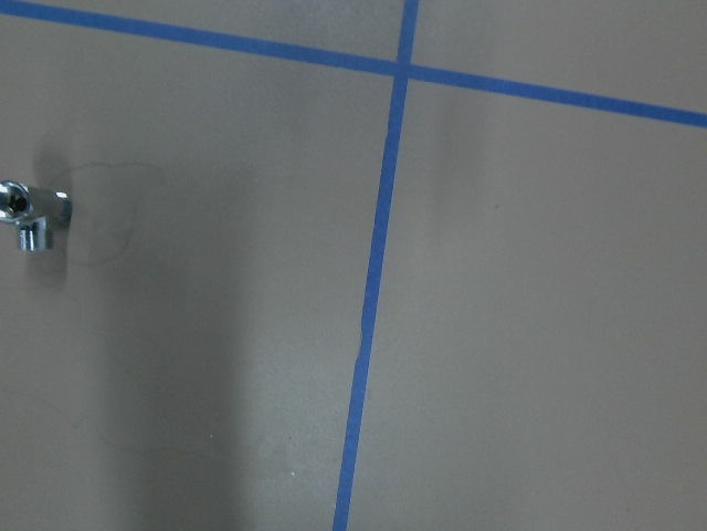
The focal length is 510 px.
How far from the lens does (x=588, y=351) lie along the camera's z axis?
1.261ft

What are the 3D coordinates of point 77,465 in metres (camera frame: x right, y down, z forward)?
(-0.194, 0.142, 0.357)

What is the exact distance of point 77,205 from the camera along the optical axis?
34.8 centimetres

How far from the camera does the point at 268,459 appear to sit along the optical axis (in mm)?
369

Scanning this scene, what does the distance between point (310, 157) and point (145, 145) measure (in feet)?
0.37

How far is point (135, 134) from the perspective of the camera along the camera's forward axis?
1.142 ft

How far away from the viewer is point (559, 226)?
1.236 ft

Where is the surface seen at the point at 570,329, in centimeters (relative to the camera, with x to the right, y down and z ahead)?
(16.3, 4.9, 38.2)

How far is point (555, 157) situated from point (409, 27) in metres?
0.14

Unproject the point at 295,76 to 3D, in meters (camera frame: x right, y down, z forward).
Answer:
(-0.041, -0.130, 0.355)

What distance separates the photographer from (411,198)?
367 mm

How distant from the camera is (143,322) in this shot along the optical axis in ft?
1.17

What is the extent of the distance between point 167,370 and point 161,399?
2.2cm

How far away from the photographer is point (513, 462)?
0.38 meters

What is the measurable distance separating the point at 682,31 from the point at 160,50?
0.38 meters

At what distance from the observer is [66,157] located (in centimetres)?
34.5

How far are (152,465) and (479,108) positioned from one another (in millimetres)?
345

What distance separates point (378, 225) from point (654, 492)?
0.30 m
